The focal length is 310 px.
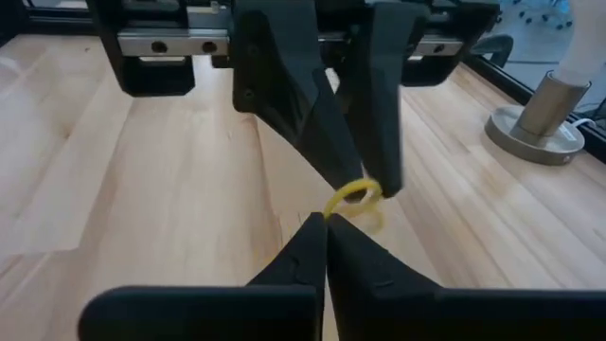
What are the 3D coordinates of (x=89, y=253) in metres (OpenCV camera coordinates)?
(-0.142, 0.054, 0.205)

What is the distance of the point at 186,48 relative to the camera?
0.132 m

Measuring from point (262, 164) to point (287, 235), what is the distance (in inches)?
3.35

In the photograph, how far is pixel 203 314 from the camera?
33mm

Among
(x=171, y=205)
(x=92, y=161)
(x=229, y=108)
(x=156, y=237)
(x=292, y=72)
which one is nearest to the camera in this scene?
(x=292, y=72)

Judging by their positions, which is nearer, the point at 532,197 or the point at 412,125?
the point at 532,197

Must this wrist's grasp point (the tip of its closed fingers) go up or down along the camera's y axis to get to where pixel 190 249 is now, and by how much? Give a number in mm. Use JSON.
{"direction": "down", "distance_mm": 35}

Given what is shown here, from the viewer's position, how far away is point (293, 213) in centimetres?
24.9

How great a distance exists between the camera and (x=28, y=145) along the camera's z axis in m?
0.280

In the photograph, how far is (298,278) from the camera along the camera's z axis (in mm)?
61

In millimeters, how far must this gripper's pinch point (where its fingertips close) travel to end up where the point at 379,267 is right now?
43

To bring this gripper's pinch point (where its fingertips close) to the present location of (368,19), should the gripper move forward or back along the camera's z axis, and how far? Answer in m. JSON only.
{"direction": "forward", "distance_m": 0.019}

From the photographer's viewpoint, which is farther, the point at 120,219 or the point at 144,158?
the point at 144,158

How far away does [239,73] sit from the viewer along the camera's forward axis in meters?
0.135

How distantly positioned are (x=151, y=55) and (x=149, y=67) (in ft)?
0.037

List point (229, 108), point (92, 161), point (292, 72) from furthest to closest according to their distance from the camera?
point (229, 108) > point (92, 161) > point (292, 72)

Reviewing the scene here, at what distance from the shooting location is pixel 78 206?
0.766 feet

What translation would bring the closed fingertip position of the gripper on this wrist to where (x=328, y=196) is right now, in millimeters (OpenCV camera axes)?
(14, 2, 158)

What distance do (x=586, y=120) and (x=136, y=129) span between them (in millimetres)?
528

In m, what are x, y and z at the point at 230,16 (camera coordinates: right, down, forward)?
(-0.030, -0.067, 0.130)

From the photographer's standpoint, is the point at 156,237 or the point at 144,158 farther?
the point at 144,158

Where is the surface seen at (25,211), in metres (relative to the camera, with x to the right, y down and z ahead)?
(-0.205, 0.029, 0.226)

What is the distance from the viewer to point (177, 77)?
5.71 inches

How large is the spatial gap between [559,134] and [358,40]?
345 mm

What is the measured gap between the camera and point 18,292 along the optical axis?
0.182 meters

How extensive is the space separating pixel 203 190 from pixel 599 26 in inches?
14.54

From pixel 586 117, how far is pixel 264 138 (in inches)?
16.09
